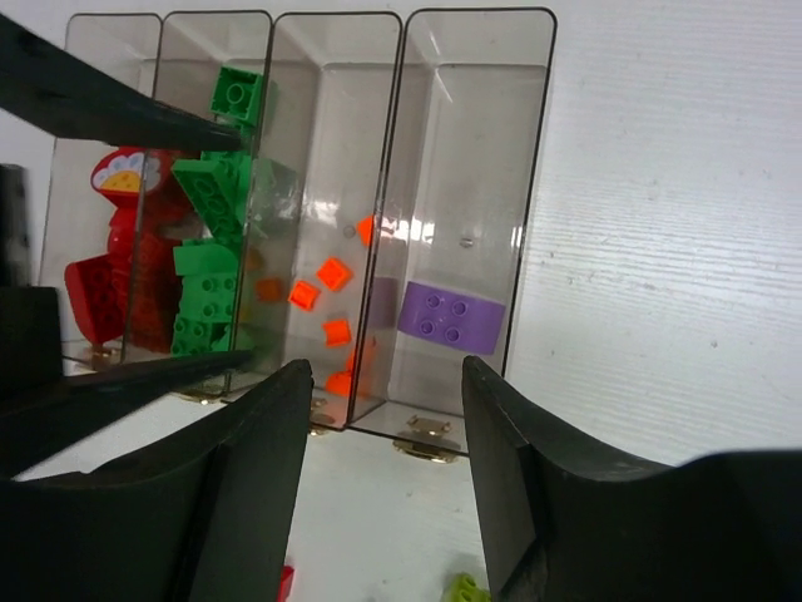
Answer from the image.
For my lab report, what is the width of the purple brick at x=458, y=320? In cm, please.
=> approximately 3.0 cm
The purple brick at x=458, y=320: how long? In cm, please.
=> approximately 5.9 cm
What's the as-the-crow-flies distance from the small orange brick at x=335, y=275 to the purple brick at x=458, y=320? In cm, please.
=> approximately 8.6 cm
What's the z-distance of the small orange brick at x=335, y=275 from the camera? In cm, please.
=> approximately 31.9 cm
